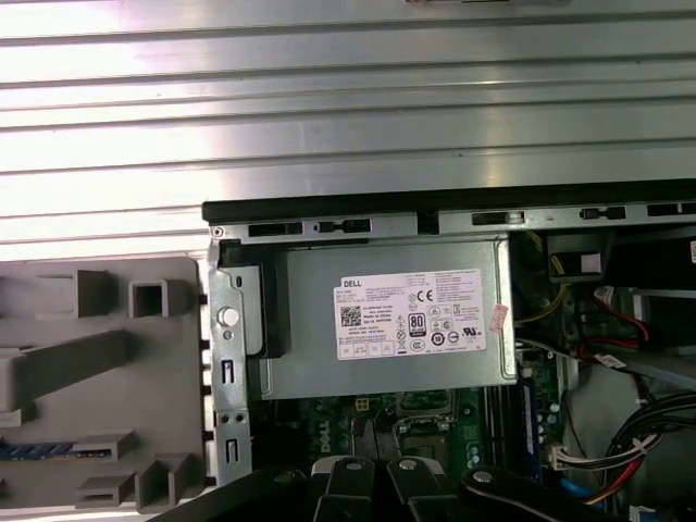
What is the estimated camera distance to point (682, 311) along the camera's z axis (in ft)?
0.964

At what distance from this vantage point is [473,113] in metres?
0.390

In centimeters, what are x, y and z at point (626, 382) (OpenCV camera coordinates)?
(25.0, 10.3, 37.9)

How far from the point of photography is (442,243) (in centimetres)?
22.4

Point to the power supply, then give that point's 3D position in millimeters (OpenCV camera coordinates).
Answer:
[392,327], at (24, 31, 224)

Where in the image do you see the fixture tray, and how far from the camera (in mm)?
(164, 393), 372 mm

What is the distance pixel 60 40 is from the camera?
1.265ft

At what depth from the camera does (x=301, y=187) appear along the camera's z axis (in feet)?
1.264

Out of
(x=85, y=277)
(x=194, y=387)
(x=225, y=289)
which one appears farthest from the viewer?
(x=194, y=387)

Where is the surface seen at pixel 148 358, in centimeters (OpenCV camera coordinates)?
(-17.2, 7.9, 37.2)

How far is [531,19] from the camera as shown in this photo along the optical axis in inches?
15.46

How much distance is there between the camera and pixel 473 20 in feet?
1.287

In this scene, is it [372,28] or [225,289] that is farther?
[372,28]

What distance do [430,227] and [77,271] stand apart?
0.280m

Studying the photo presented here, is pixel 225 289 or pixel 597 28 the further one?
pixel 597 28

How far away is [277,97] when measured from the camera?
0.388 m

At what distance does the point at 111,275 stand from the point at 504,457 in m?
0.371

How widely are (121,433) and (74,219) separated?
19.3 centimetres

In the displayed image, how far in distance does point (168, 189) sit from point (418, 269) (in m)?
0.262
